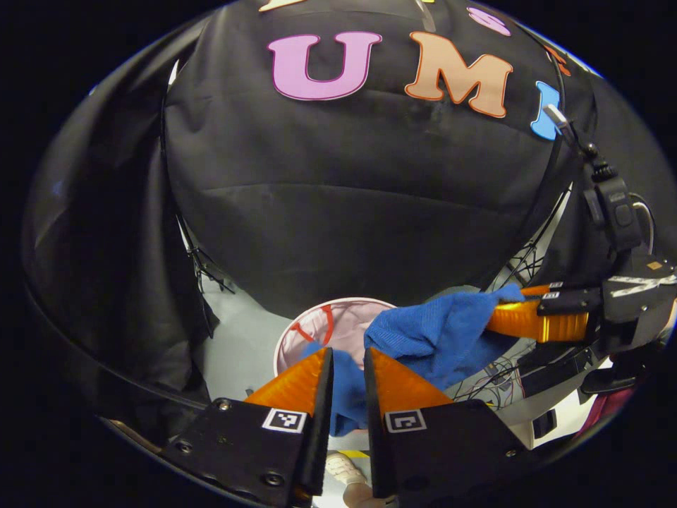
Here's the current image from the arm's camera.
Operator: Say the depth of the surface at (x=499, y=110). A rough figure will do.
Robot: 266 millimeters
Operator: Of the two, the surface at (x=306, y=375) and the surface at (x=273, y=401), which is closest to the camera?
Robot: The surface at (x=273, y=401)
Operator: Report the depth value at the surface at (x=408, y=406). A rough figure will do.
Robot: 68 millimeters
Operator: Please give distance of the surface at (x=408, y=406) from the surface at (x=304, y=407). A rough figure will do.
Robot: 42 millimeters
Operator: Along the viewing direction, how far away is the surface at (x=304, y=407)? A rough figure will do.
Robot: 72 millimeters
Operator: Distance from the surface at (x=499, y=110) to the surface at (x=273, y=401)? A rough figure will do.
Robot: 553 millimeters
